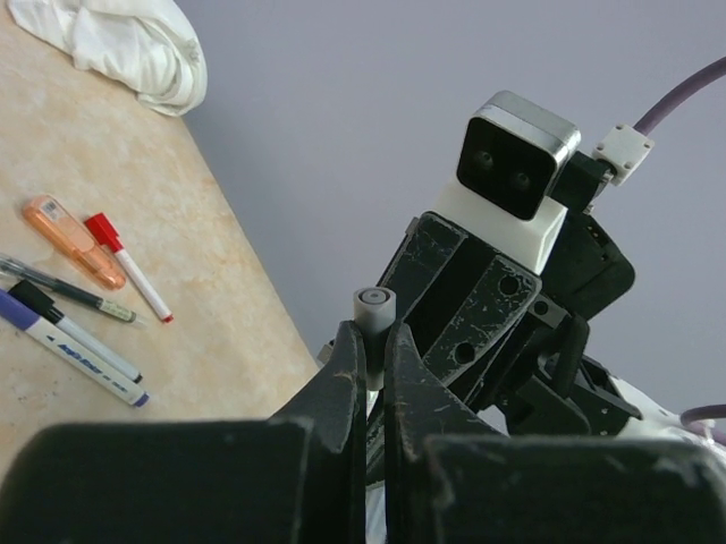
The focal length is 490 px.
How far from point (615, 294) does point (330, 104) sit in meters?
0.482

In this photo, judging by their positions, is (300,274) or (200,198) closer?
(200,198)

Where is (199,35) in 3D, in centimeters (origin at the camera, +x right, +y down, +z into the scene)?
(-22.8, -33.0, 68.6)

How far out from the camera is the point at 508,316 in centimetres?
19.1

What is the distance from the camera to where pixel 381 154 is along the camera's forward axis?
651 millimetres

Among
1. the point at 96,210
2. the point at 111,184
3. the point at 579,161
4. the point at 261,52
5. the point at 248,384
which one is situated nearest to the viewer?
the point at 579,161

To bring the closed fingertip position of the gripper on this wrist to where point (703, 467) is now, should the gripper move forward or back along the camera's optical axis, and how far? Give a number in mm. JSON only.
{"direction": "back", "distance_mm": 116}

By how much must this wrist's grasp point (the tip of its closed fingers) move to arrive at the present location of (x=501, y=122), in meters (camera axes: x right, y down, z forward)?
(0.051, -0.078, 0.043)

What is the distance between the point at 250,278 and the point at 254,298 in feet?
0.091

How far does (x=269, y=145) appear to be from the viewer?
685 mm

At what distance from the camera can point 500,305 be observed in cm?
19.2

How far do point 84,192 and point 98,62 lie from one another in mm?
163

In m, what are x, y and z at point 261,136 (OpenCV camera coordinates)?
(-0.141, -0.189, 0.686)

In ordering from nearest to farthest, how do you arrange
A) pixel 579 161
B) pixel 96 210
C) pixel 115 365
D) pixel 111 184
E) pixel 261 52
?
pixel 579 161 → pixel 115 365 → pixel 96 210 → pixel 111 184 → pixel 261 52

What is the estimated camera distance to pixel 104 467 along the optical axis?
0.110ft

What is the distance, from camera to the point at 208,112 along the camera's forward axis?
0.698 m

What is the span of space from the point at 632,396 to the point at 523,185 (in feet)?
0.657

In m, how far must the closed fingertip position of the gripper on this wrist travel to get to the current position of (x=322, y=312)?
0.559

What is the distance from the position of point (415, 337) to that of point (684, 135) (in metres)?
0.533

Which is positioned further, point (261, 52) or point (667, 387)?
point (261, 52)

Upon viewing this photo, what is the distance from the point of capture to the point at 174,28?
0.540 meters

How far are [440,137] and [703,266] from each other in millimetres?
356

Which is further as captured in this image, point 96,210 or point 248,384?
point 248,384

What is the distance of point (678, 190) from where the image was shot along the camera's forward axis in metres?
0.564

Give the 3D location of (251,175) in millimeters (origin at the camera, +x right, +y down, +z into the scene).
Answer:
(-157, -137, 697)

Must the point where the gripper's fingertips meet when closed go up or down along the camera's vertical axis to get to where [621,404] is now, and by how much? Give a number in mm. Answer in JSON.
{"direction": "down", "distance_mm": 61}

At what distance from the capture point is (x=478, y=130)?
0.200 m
